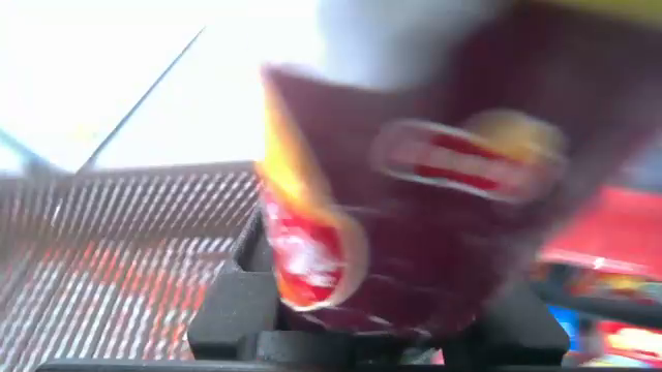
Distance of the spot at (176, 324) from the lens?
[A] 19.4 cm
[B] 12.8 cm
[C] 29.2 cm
[C]
